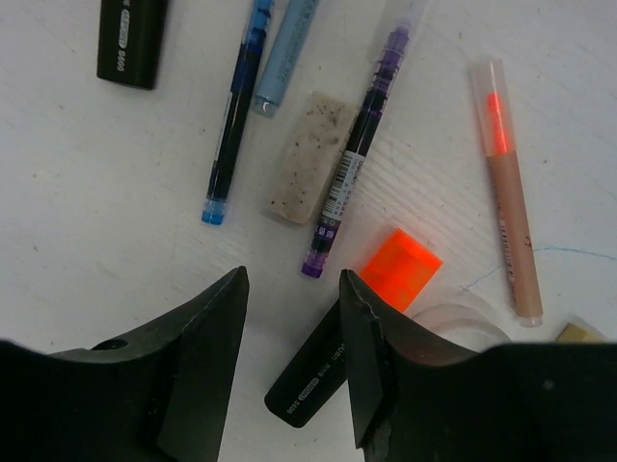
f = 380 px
- Is point 433,122 less than 20 cm away from where the picture was taken? Yes or no?
- yes
- I want to know how far point 349,82 is from the camera. [centimeters]
- 16.4 cm
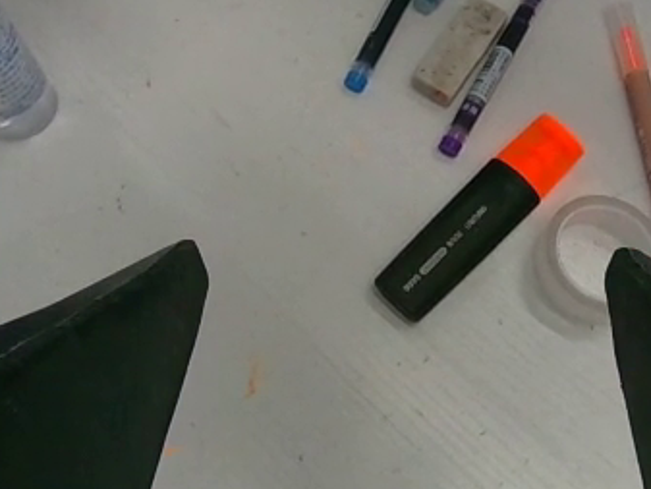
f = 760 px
- Is point 113,55 less than 80 cm away from where the picture was taken? Yes or no?
- yes
- I want to know how far point 424,18 is from the camera. [centimeters]
- 34.7 cm
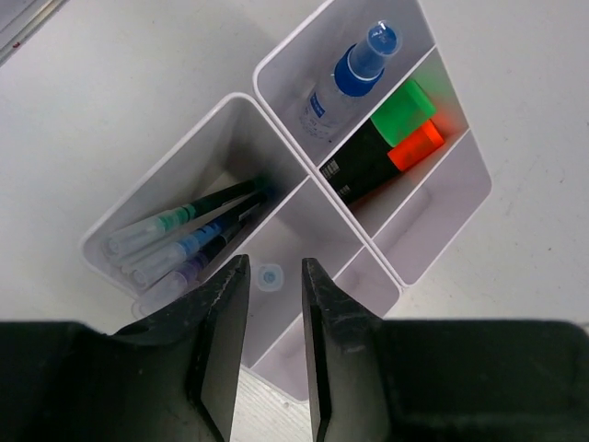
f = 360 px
- Is point 181,24 less than 17 cm away from where the picture was taken? Yes or no?
- no
- I want to know how far point 277,148 is from the camera. [centimeters]
- 17.6 cm
